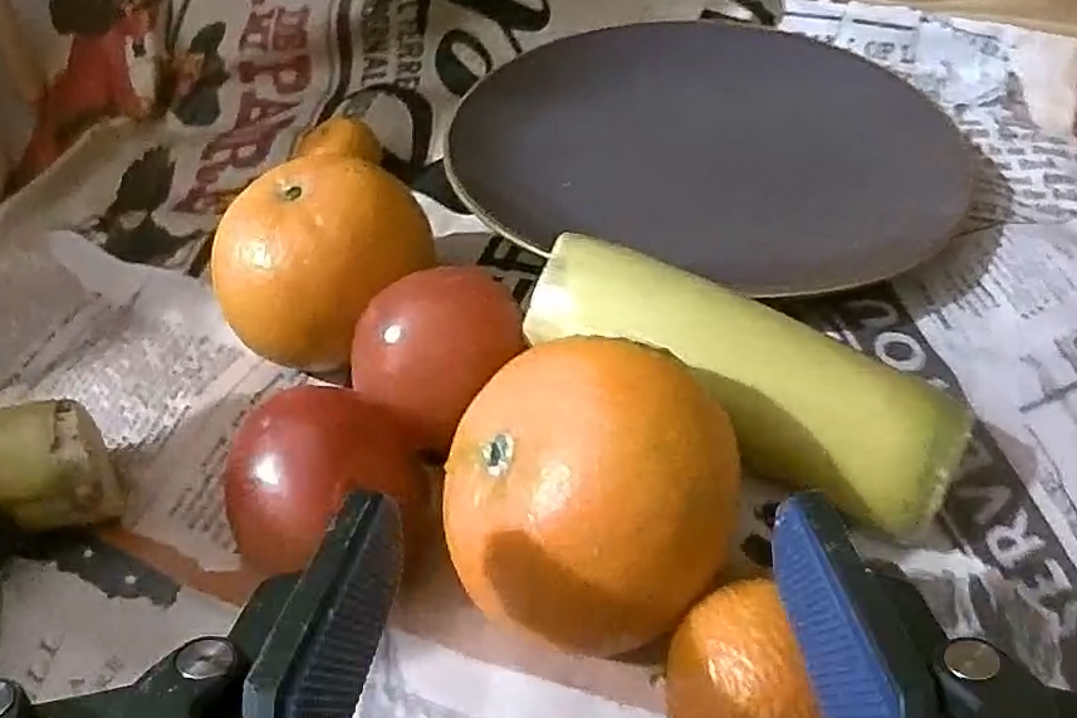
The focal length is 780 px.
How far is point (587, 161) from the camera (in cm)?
28.8
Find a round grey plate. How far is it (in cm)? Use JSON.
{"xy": [768, 164], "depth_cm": 28.2}
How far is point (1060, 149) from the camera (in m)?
0.30
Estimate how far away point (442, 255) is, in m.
0.27
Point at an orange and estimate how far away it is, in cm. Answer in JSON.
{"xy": [593, 459], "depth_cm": 13.2}
